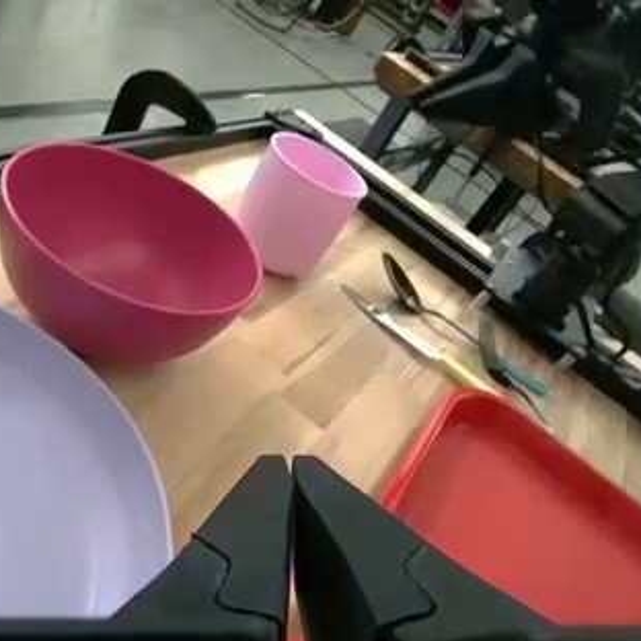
The span of the dark pink bowl from edge to edge is 140 mm.
Looking at the pink cup and the dark pink bowl, what sits nearer the lens is the dark pink bowl.
Between the pink cup at [307, 192] and the dark pink bowl at [130, 255], the distance is 152 mm.
